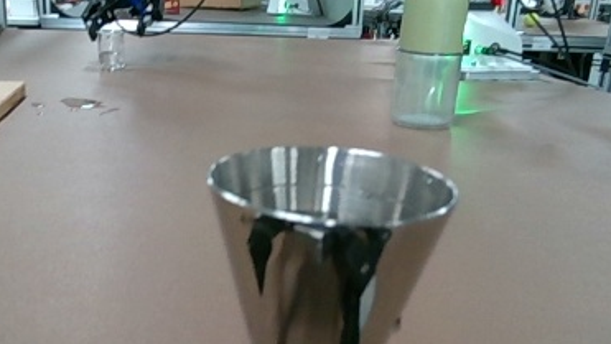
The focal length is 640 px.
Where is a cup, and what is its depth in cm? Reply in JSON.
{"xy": [424, 76], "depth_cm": 70.3}
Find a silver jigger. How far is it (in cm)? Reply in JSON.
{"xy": [328, 229], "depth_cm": 9.3}
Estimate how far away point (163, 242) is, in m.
0.383
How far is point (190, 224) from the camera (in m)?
0.411
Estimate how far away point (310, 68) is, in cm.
119.7
